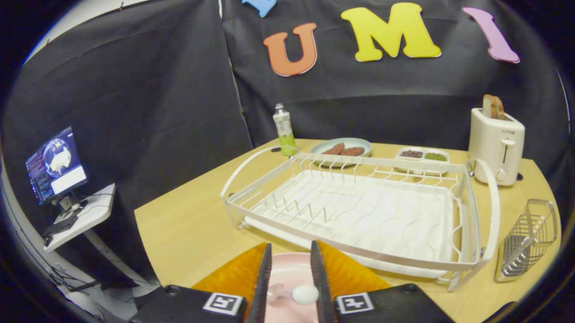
Quick one: depth of the rack near <361, 211>?
13.0 inches
In this picture, how far from the camera is the surface at <184, 106>?
31.4 inches
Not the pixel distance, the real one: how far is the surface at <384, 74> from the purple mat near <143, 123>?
no purple mat in this image
